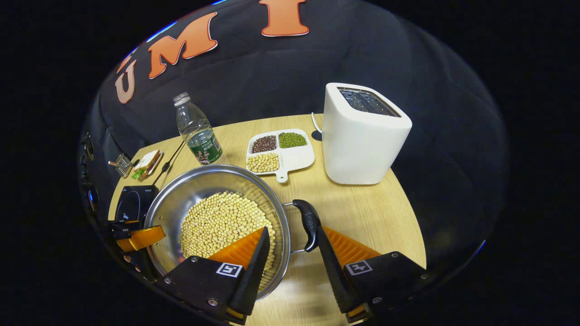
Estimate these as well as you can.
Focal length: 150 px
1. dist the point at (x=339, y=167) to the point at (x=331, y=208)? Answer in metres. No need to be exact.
~0.08 metres
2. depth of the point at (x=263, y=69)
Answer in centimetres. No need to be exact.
~39 centimetres
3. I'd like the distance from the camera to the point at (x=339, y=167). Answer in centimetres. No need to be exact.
~24 centimetres
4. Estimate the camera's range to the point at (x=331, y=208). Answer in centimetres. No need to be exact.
~24 centimetres
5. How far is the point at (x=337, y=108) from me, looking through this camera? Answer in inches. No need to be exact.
~7 inches
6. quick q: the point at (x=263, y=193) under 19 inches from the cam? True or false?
true
